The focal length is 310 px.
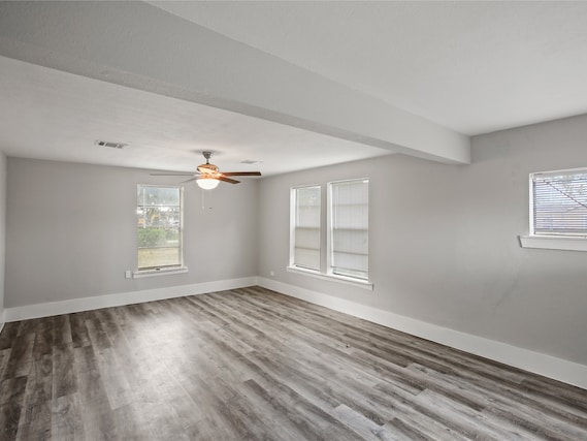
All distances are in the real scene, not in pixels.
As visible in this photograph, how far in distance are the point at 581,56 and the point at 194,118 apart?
288cm

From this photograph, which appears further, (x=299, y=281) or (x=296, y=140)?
(x=299, y=281)

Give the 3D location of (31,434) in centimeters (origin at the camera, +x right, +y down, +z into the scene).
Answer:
(-192, 157, 222)

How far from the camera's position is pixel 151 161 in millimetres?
5113

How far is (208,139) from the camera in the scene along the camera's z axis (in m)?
3.71

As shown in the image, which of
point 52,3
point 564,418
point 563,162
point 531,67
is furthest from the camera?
point 563,162

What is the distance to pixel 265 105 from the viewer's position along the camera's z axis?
6.07ft

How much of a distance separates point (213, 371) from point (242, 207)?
174 inches

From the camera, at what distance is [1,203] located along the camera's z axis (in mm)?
4281

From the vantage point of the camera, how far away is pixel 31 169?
4.81m

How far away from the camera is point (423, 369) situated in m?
3.39

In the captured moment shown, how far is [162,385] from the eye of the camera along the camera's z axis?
2922 mm

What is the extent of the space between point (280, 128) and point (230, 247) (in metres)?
4.23

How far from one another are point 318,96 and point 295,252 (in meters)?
4.62

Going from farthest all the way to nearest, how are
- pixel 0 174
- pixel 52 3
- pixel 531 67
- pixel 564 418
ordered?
pixel 0 174 > pixel 564 418 > pixel 531 67 > pixel 52 3

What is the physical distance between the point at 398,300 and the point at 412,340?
590mm

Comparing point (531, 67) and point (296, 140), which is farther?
point (296, 140)

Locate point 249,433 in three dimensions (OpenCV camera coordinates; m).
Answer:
(-0.33, 1.57, 2.30)

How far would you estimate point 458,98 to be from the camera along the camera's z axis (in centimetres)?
265

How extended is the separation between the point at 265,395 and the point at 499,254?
292cm

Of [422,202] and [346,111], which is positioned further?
[422,202]

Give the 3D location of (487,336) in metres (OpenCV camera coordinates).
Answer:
(2.22, 1.33, 3.70)

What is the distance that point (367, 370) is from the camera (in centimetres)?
333
